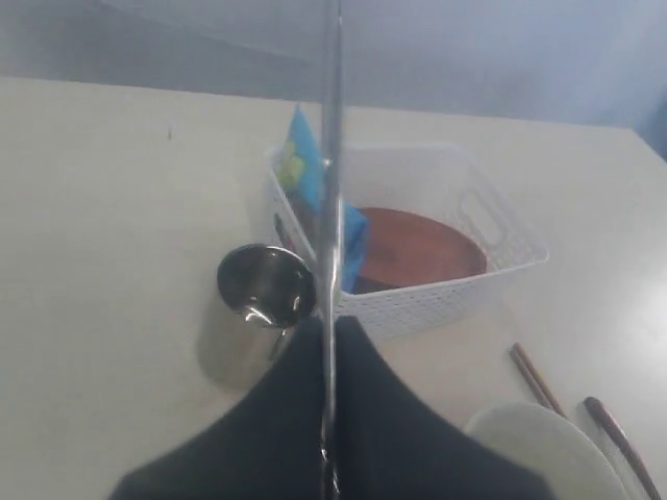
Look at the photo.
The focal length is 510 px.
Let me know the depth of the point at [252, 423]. The camera is 7.0 cm from the point at [252, 423].
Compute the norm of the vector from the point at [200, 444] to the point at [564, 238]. It comes to 65.3 cm.
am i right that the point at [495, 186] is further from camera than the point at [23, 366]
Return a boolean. true
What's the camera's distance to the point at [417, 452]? About 6.1 cm from the camera.
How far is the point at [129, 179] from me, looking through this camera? 47.8 cm or so.
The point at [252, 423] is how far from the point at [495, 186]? Around 44.7 cm, point to point.
